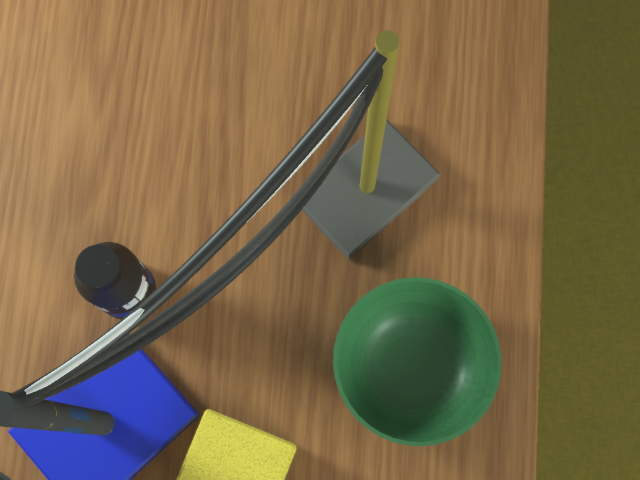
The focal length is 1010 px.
Please tell me the depth of the surface at [206, 143] as seen from the camera.
[A] 37 centimeters
[B] 81 centimeters
[C] 17 centimeters
[D] 176 centimeters
B
Is the surface at [281, 200] or the bottle at [112, 278] the nearer one?
[A] the bottle at [112, 278]
[B] the surface at [281, 200]
A
Which of the surface at [578, 346] or the bowl at [417, 361] is the shorter distance from the camera?
[A] the surface at [578, 346]
[B] the bowl at [417, 361]
B
Give me the depth of the surface at [24, 21].
[A] 253 centimeters
[B] 440 centimeters
[C] 145 centimeters
[D] 83 centimeters
D
How far is the surface at [380, 278] from me, looking through this camera?
[A] 110 centimeters
[B] 78 centimeters
B
Report the depth value at the surface at [371, 262].
[A] 161 centimeters
[B] 79 centimeters
[C] 328 centimeters
B
distance from camera to the surface at [195, 134]?
[A] 172 centimeters
[B] 118 centimeters
[C] 81 centimeters
C
Distance of the surface at [578, 346] relative to the bowl at [417, 361]?
[A] 424 centimeters
[B] 193 centimeters
[C] 88 centimeters
C
